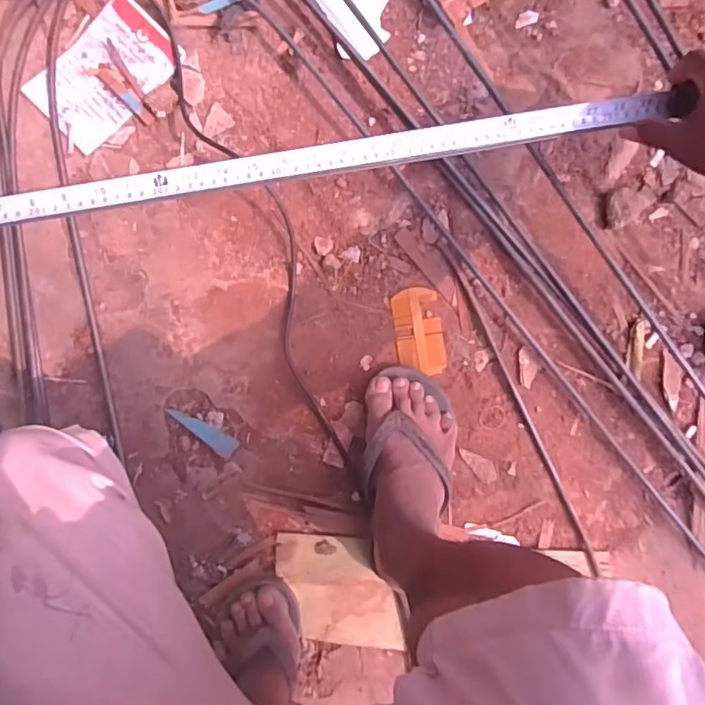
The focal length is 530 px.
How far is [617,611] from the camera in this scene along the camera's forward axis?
217 millimetres

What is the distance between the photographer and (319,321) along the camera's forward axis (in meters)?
0.64

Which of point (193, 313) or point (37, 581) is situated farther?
point (193, 313)

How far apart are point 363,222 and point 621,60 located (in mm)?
331

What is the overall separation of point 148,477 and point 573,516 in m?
0.51

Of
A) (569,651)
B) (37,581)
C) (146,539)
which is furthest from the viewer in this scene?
(146,539)

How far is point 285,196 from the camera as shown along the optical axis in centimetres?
62.4

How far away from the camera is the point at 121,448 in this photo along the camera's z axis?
25.05 inches

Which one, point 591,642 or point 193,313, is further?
point 193,313

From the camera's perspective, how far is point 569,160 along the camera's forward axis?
61.0 centimetres

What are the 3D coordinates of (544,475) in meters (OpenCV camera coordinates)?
(0.220, 0.140, 0.642)

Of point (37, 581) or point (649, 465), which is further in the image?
point (649, 465)

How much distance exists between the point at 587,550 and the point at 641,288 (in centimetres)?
30.5

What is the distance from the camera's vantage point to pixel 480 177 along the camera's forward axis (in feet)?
1.96

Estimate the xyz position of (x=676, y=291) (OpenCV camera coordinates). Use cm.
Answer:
(36.4, -7.0, 62.3)

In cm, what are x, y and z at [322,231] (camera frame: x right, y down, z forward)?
(-3.6, -14.5, 62.5)

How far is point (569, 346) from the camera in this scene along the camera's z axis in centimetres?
63.4

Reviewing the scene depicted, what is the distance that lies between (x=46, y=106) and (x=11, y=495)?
1.501 ft

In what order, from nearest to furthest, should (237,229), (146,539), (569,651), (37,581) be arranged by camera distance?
1. (569,651)
2. (37,581)
3. (146,539)
4. (237,229)

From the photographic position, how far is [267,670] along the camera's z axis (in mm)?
607

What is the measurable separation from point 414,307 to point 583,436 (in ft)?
0.80

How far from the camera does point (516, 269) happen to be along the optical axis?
623 millimetres

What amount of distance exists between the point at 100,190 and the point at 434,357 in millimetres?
399
